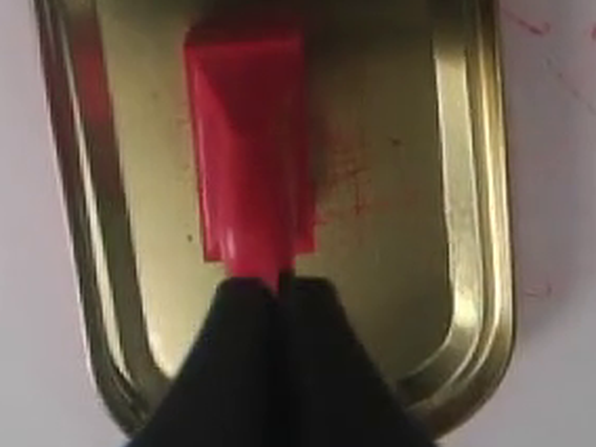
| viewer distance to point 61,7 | 18.9 centimetres. |
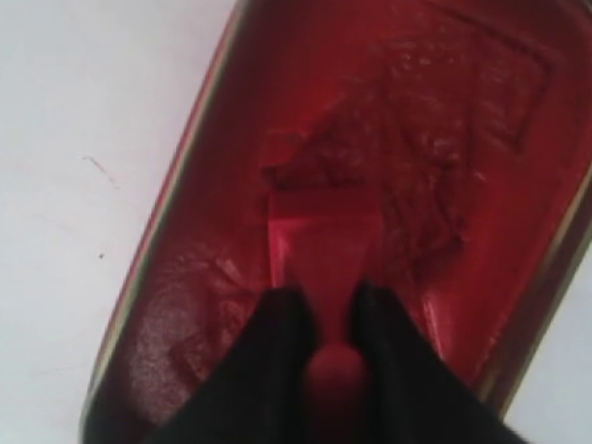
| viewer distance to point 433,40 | 14.3 centimetres. |
